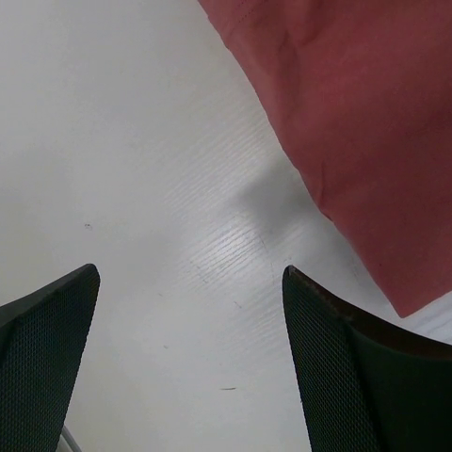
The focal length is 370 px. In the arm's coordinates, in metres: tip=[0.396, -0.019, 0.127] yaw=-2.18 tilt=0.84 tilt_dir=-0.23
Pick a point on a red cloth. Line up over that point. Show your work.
Red cloth: at (381, 93)
Going straight down, the gripper lands at: (256, 236)
Offset right in the picture ≈ 0.071 m
Offset up in the picture ≈ 0.083 m
Picture right, in the arm's axes = (cos(yaw), sin(yaw)) = (cos(-2.18), sin(-2.18)) = (-0.572, -0.820)
Picture up, in the arm's axes = (-sin(yaw), cos(yaw)) = (0.820, -0.572)
Move = offset right × picture right + offset up × picture up = 0.071 × (-0.572, -0.820) + 0.083 × (0.820, -0.572) = (0.027, -0.106) m
New position = tip + move = (0.396, -0.019) + (0.027, -0.106) = (0.423, -0.125) m
Length of the move = √(0.027² + (-0.106)²) = 0.109 m
Already lined up (within 0.02 m)? 0.109 ≥ 0.02, so no
